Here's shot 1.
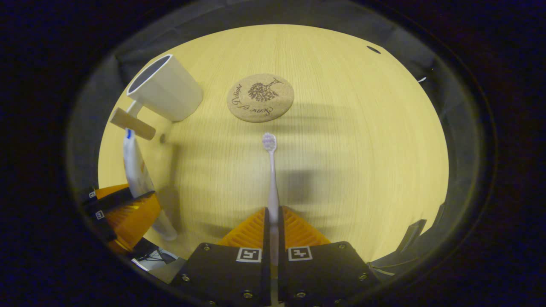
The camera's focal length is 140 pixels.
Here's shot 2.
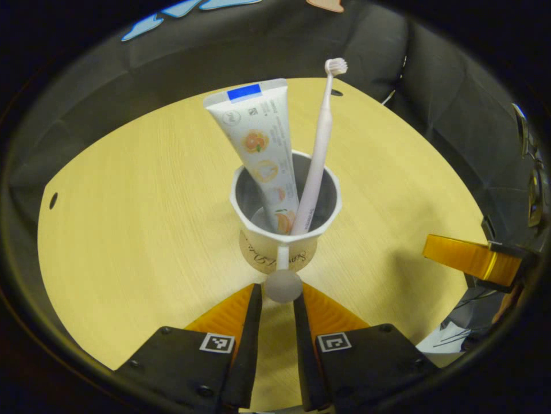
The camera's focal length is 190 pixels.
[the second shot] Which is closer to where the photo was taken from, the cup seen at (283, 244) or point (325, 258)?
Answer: The cup seen at (283, 244) is closer to the camera.
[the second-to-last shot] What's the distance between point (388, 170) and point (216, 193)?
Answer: Around 24.7 cm, point to point.
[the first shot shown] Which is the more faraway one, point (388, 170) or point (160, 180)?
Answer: Point (160, 180) is farther.
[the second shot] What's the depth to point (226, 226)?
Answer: 22.2 cm or so.
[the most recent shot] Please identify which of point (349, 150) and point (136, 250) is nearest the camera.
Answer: It's point (136, 250).
